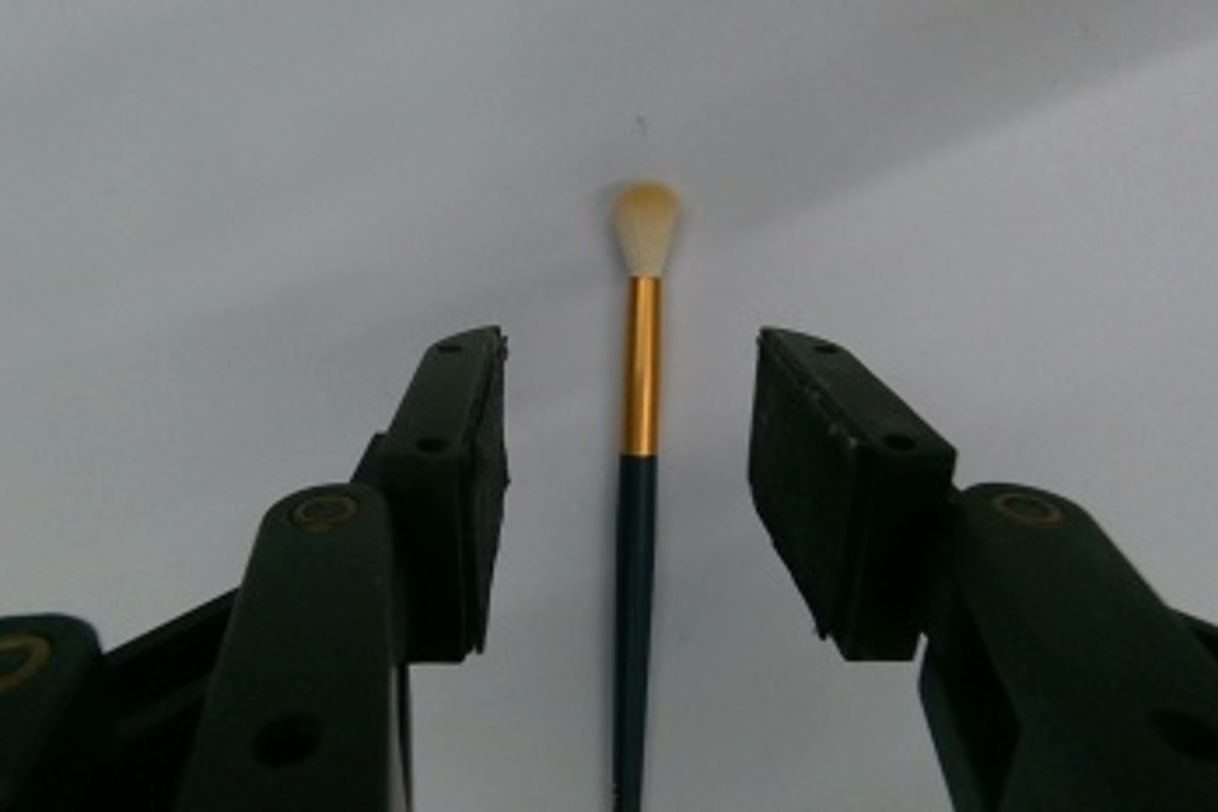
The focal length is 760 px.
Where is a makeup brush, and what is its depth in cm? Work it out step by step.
Location: (645, 208)
Edges: (645, 183), (645, 726)
Size in the image = 726 - 183 = 543 px
True size ≈ 11.2 cm
Distance from the camera = focal length * true size / size in the image = 760 * 11.2 / 543 = 15.7 cm
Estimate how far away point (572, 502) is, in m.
0.155
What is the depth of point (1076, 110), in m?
0.147
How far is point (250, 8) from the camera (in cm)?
14.6
